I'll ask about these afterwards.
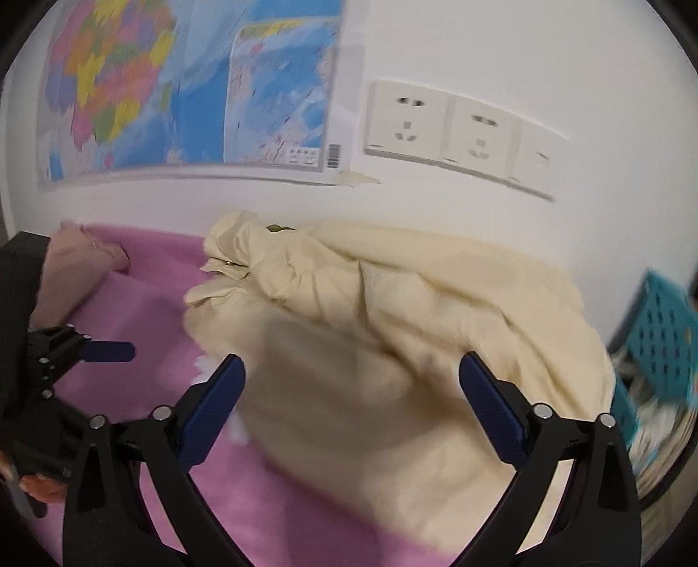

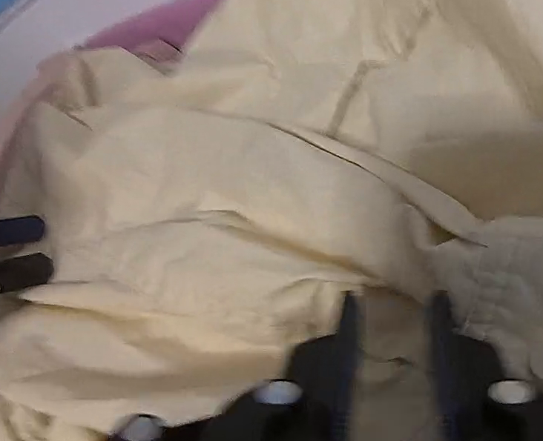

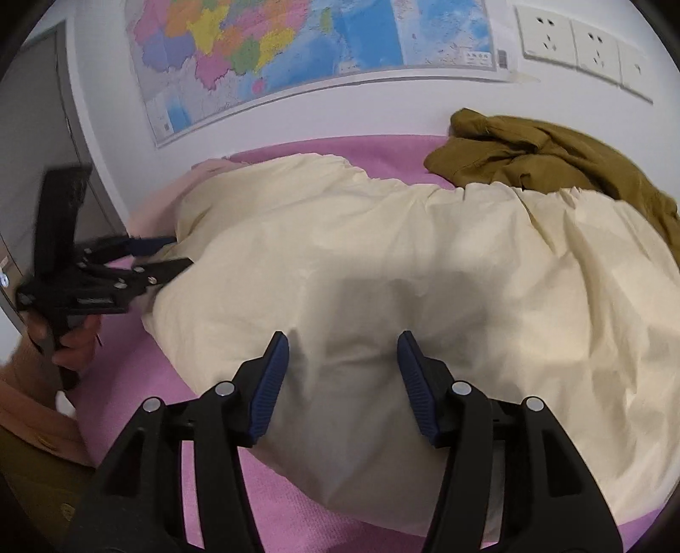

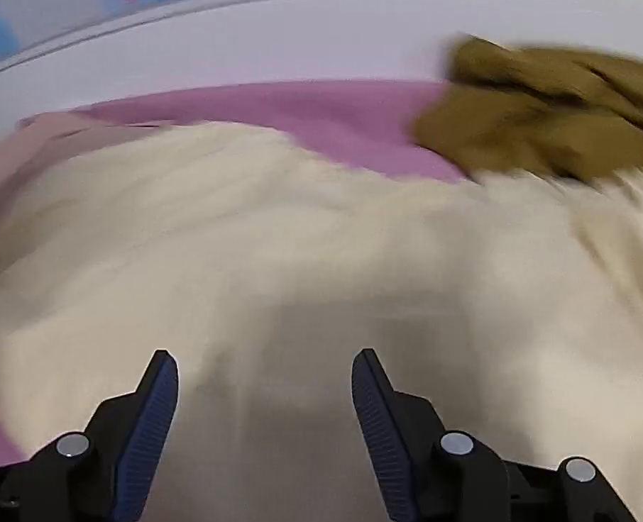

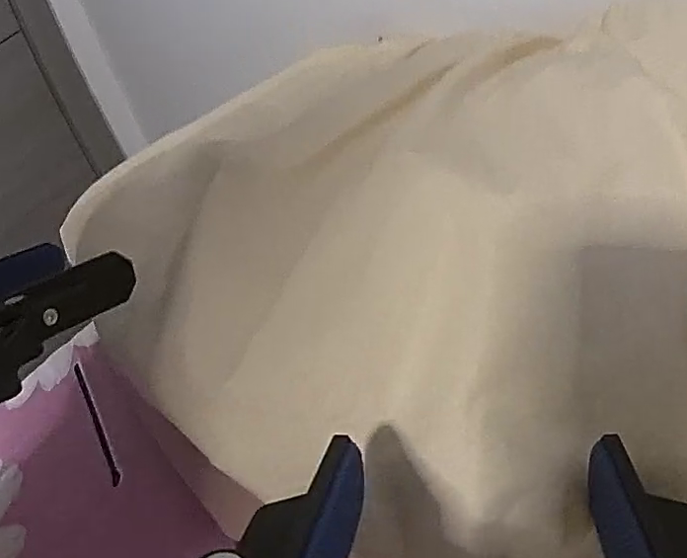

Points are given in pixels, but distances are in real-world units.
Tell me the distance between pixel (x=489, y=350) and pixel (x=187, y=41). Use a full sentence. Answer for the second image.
Measured point to point, pixel (x=489, y=350) and pixel (x=187, y=41) are 44.5 cm apart.
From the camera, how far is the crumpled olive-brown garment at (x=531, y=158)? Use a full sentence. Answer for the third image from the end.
By my estimate, the crumpled olive-brown garment at (x=531, y=158) is 20.7 cm from the camera.
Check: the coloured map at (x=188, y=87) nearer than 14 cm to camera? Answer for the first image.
nope
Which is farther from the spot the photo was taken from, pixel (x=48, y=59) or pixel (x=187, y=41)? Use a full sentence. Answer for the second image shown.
Between pixel (x=48, y=59) and pixel (x=187, y=41), the object deeper in the scene is pixel (x=48, y=59).
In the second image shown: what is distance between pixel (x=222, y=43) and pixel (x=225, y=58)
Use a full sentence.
Measured in 3D, the distance from pixel (x=222, y=43) to pixel (x=225, y=58) is 2.0 cm.
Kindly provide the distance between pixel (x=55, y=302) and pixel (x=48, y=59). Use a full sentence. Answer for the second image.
Pixel (x=55, y=302) and pixel (x=48, y=59) are 54.6 cm apart.
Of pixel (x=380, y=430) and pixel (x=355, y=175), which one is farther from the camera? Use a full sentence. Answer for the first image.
Of pixel (x=355, y=175) and pixel (x=380, y=430), the one with the larger depth is pixel (x=355, y=175).
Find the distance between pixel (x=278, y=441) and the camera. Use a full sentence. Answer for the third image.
Pixel (x=278, y=441) sits 9.9 cm from the camera.
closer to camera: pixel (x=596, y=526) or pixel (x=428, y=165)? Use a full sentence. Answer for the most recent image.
Of the two, pixel (x=596, y=526) and pixel (x=428, y=165), the one nearest the camera is pixel (x=596, y=526).
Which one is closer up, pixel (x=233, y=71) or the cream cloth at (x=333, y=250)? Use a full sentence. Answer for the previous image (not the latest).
From the camera's viewpoint, the closer of pixel (x=233, y=71) and the cream cloth at (x=333, y=250) is the cream cloth at (x=333, y=250).
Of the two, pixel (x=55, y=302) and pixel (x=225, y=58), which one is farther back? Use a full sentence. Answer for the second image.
Comparing pixel (x=55, y=302) with pixel (x=225, y=58), the object at greater depth is pixel (x=225, y=58).
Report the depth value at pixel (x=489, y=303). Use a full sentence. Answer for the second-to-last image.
The z-distance from the camera to pixel (x=489, y=303) is 15.1 cm.
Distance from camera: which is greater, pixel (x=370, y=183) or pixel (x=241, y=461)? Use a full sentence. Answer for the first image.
As for pixel (x=370, y=183) and pixel (x=241, y=461), the farther away is pixel (x=370, y=183).
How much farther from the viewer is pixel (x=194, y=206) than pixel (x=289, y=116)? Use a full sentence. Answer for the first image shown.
The extra depth of pixel (x=194, y=206) over pixel (x=289, y=116) is 6.2 cm.
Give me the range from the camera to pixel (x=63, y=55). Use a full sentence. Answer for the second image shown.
Pixel (x=63, y=55) appears at a camera distance of 56.4 cm.
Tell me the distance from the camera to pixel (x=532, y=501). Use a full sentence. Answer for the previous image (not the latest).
Seen from the camera, pixel (x=532, y=501) lies at a depth of 6.7 cm.
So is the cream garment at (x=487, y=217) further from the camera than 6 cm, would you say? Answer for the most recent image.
yep
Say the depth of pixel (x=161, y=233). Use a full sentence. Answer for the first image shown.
The camera is separated from pixel (x=161, y=233) by 34.8 cm.
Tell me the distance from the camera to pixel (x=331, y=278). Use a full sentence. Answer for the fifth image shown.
The camera's distance to pixel (x=331, y=278) comes out to 15.2 cm.
